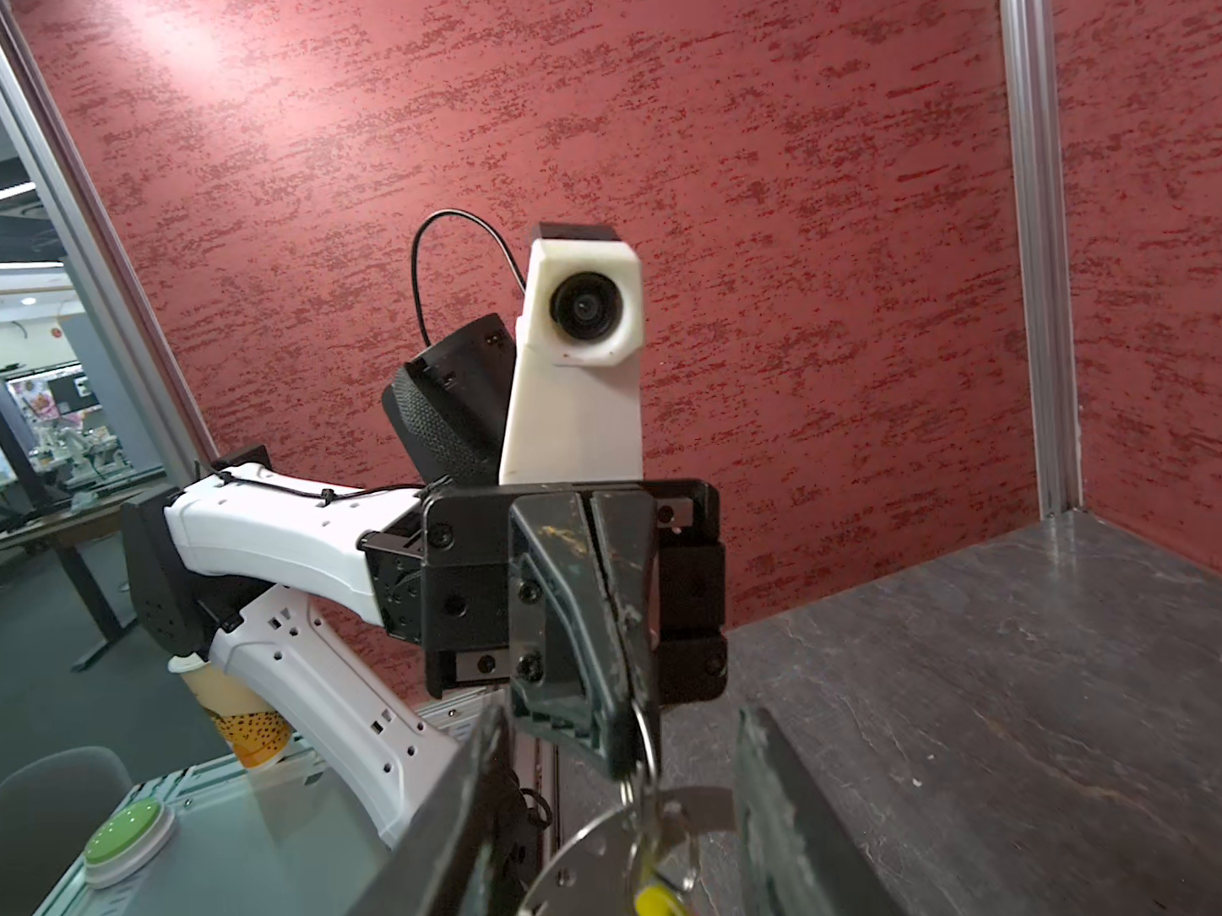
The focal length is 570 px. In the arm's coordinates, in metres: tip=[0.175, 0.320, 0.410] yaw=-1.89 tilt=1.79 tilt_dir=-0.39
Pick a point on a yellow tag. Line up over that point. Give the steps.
Yellow tag: pixel (654, 903)
Spot straight below the gripper: (647, 866)
Offset right in the picture ~ -0.002 m
Offset up in the picture ~ 0.006 m, ignoring height (the point only appears below the landing spot because of the viewpoint)
Picture right, in the arm's axes = (cos(yaw), sin(yaw)) = (cos(-1.89), sin(-1.89)) = (-0.314, -0.949)
Picture up, in the arm's axes = (-sin(yaw), cos(yaw)) = (0.949, -0.314)
Move = offset right * picture right + offset up * picture up = -0.002 * (-0.314, -0.949) + 0.006 * (0.949, -0.314) = (0.006, 0.000) m
Goal = tip + move = (0.175, 0.320) + (0.006, 0.000) = (0.181, 0.320) m
Length of the move = sqrt(0.006**2 + 0.000**2) = 0.006 m
Lined up already (within 0.02 m)? 0.006 < 0.02, so yes
